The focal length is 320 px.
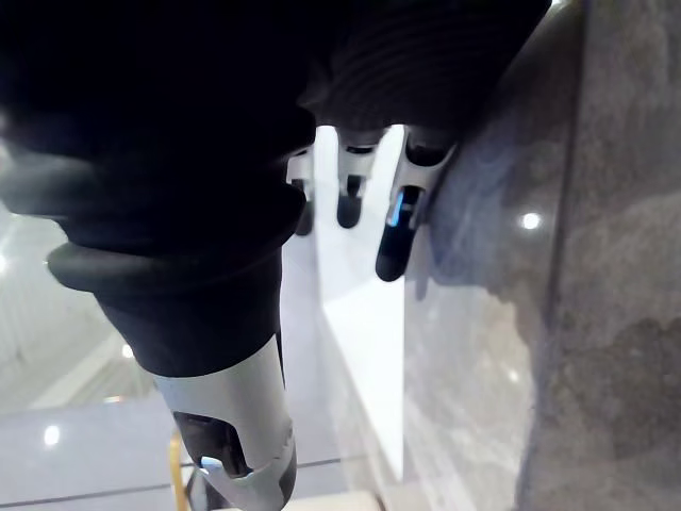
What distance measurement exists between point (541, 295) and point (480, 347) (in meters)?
0.031

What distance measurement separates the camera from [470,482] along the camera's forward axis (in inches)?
4.92

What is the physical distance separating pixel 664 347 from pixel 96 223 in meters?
0.128

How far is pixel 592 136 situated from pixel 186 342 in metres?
0.094

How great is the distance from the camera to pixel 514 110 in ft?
0.263

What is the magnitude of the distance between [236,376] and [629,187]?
9.4cm

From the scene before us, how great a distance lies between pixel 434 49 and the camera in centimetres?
5.8

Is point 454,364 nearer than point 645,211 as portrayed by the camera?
No

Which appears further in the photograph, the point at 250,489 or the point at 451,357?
the point at 451,357

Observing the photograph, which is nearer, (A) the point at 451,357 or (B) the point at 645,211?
(B) the point at 645,211

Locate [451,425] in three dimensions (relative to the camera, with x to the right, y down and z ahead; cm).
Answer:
(4.8, 6.6, 13.4)

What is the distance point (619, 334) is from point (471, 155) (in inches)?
2.39

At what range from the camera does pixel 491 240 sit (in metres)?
0.095

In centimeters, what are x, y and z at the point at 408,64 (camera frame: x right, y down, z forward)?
(1.4, -3.8, 6.1)

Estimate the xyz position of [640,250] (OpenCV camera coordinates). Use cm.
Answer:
(7.0, -0.4, 7.3)

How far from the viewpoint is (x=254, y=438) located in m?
0.079

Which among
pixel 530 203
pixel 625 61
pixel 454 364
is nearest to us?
pixel 625 61

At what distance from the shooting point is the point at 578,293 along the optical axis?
80 millimetres

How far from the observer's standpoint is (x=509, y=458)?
102 millimetres

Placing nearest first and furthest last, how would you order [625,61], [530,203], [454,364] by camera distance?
[625,61] < [530,203] < [454,364]

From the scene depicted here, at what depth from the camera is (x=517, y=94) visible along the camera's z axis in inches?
3.08

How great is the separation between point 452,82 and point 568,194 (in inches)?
1.47

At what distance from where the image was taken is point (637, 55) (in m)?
0.060
